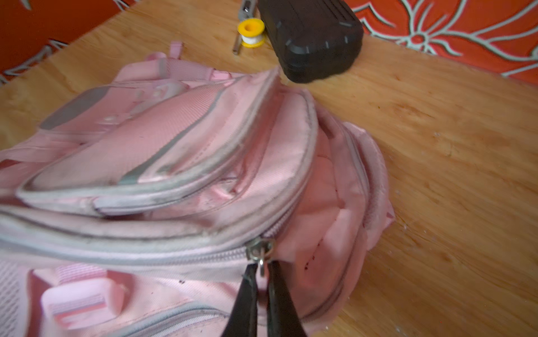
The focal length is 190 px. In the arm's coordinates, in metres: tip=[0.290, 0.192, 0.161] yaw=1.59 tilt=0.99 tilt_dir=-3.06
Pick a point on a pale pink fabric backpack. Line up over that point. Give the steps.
Pale pink fabric backpack: at (193, 172)
Going straight down, the gripper lands at: (260, 270)
Offset right in the picture ≈ -0.033 m
Offset up in the picture ≈ 0.042 m
Picture right, in the arm's axes = (cos(yaw), sin(yaw)) = (cos(1.59), sin(1.59)) = (-0.019, 1.000)
Picture up, in the arm's axes = (-sin(yaw), cos(yaw)) = (-1.000, -0.019)
Move = offset right × picture right + offset up × picture up = -0.033 × (-0.019, 1.000) + 0.042 × (-1.000, -0.019) = (-0.041, -0.034) m
Target = tip + move = (0.290, 0.192) + (-0.041, -0.034) = (0.249, 0.158) m
Distance to move = √((-0.041)² + (-0.034)²) = 0.053 m
Already lined up (within 0.02 m)? 0.053 ≥ 0.02, so no
